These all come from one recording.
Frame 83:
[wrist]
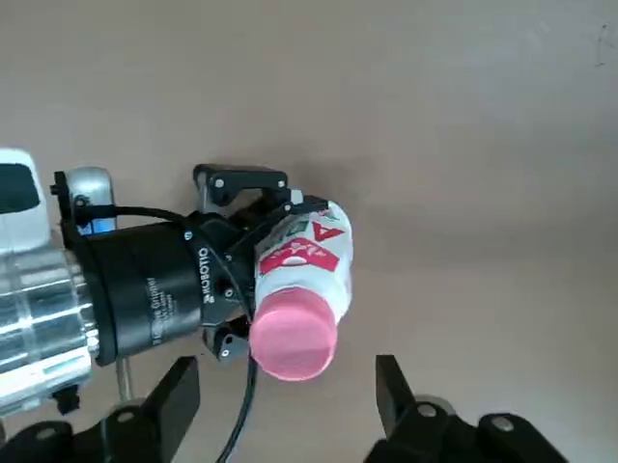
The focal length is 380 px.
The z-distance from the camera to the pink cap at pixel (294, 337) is 16.8 centimetres.
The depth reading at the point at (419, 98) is 32.3 centimetres.
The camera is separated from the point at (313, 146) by 33.9 centimetres.
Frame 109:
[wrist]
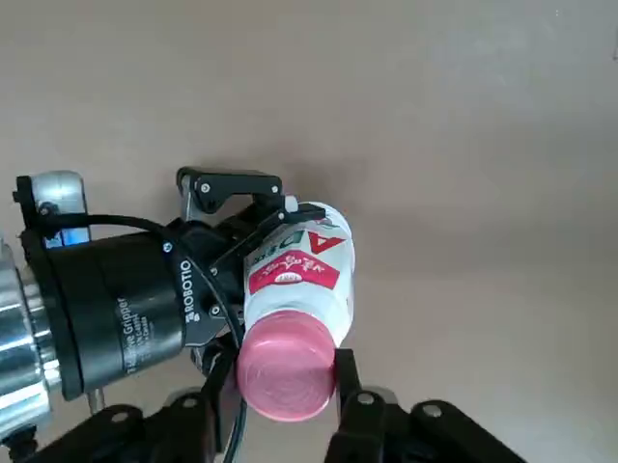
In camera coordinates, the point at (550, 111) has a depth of 29.6 centimetres.
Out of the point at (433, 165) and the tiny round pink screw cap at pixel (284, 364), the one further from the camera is the point at (433, 165).
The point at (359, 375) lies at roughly 36.6 centimetres from the camera.
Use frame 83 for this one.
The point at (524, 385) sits 38.5 centimetres from the camera.
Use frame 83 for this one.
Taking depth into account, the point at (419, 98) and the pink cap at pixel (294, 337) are 24.7 centimetres apart.
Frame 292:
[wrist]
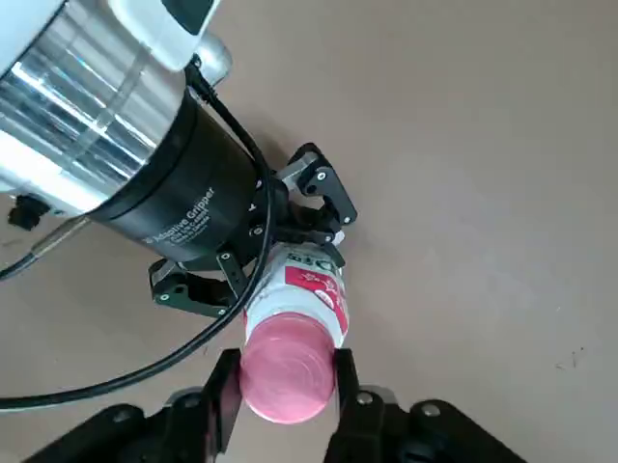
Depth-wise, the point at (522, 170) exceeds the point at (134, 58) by 20.6 centimetres.
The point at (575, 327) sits 35.5 centimetres from the camera.
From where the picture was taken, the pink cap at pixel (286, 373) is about 14.2 centimetres away.
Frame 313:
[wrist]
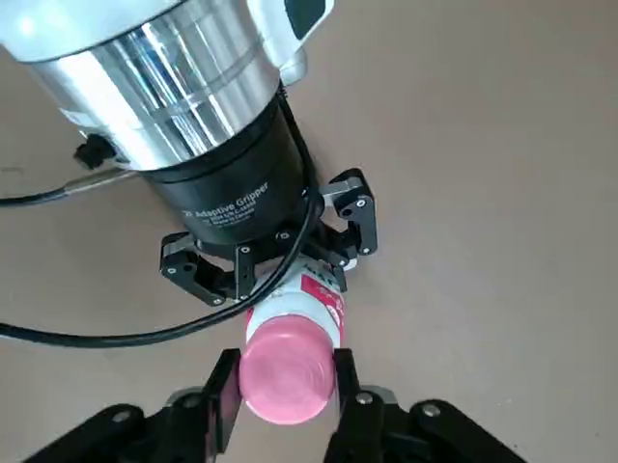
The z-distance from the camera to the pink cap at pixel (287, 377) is 14.7 centimetres.
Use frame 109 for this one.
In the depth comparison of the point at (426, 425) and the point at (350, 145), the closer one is the point at (426, 425).
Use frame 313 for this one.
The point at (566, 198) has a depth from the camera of 34.8 centimetres.
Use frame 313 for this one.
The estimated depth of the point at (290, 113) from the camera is 19.0 centimetres.
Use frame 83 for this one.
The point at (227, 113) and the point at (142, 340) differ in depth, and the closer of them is the point at (142, 340).
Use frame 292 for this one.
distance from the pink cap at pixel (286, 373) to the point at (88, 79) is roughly 12.3 centimetres
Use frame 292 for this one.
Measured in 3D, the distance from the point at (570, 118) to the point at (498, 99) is 6.6 centimetres.
